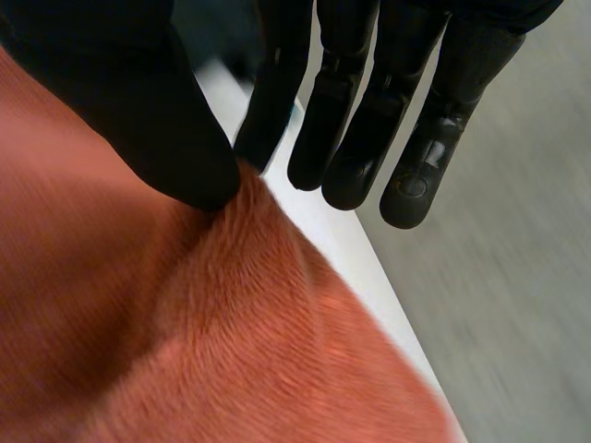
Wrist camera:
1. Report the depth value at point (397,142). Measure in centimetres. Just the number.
68.6
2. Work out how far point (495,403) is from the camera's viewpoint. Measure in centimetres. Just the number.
52.7
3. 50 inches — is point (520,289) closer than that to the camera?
yes
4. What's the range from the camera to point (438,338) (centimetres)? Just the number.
58.5
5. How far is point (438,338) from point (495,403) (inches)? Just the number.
4.5
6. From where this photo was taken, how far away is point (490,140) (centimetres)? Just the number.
59.9
